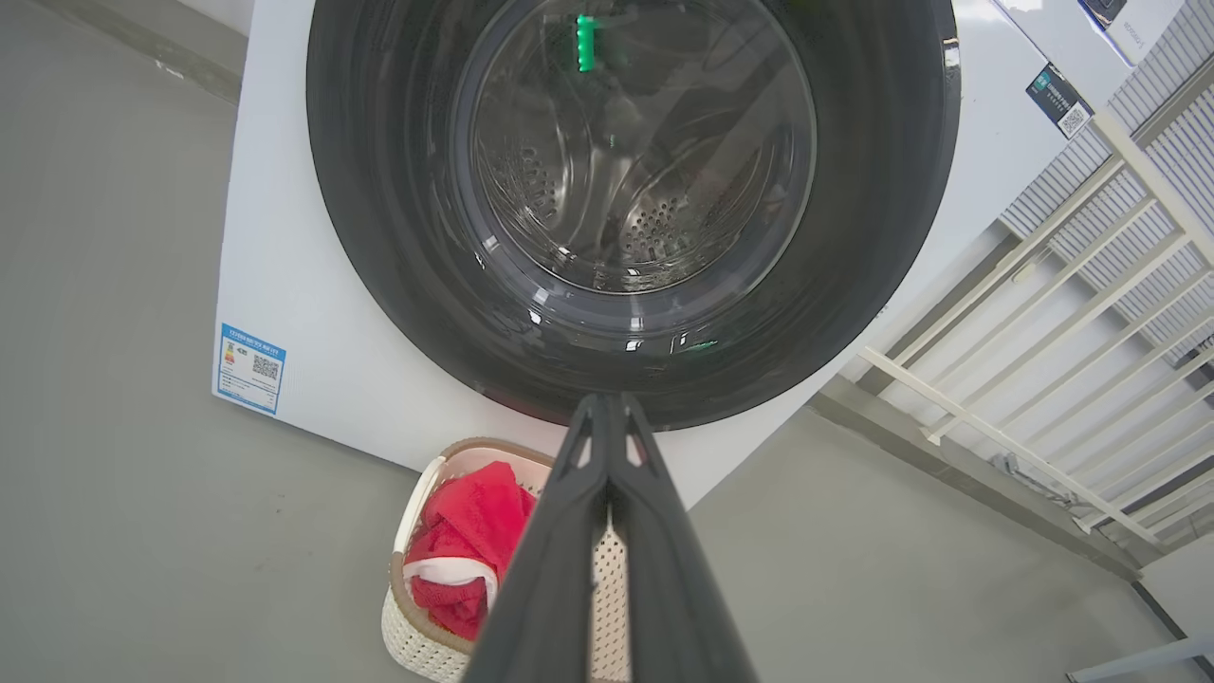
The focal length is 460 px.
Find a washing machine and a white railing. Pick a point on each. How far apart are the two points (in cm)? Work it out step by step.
Washing machine: at (579, 195), depth ≈ 43.4 cm
White railing: at (929, 390), depth ≈ 143.9 cm
Difference in the image plane ≈ 108.8 cm
Depth difference = 143.9 - 43.4 = 100.5 cm
Distance = sqrt(difference in the image plane^2 + depth difference^2) = sqrt(108.8^2 + 100.5^2) = 148.1 cm
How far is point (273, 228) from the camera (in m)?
0.422
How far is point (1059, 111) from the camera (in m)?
0.349
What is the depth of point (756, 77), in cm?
34.8
